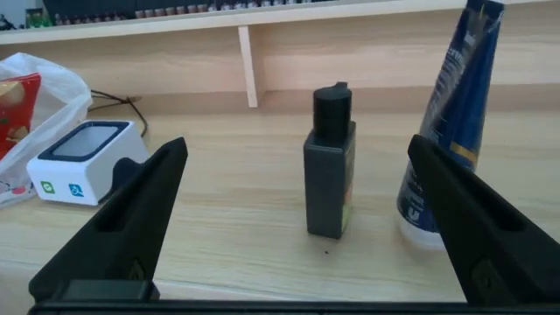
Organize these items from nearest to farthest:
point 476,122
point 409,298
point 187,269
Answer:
point 476,122
point 409,298
point 187,269

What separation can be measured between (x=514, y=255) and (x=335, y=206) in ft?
0.59

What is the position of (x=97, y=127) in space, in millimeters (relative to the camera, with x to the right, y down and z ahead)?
(-254, -44, 401)

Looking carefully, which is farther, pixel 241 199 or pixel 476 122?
pixel 241 199

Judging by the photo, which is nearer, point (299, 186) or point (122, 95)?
point (299, 186)

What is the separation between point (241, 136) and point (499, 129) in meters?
0.38

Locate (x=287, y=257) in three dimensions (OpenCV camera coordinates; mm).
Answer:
(8, 88, 255)

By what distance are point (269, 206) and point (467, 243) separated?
0.24 meters

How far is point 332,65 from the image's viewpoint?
578mm

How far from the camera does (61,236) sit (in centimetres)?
31.3

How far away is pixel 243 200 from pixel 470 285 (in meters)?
0.26

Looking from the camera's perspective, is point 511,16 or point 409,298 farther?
point 511,16

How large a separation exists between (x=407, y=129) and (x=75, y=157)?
1.436 feet

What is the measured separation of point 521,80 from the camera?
50.5 cm

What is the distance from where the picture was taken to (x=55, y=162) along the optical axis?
0.34 m

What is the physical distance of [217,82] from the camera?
66.0 centimetres

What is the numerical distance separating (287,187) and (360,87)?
327 millimetres

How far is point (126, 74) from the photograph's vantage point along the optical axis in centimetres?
69.9

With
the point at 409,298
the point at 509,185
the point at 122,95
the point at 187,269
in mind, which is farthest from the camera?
the point at 122,95

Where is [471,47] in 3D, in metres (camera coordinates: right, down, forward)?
(0.094, -0.054, 0.138)

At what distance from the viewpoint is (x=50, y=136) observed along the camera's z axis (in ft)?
1.26

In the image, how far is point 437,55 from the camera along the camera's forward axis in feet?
1.74

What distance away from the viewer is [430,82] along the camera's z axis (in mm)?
560
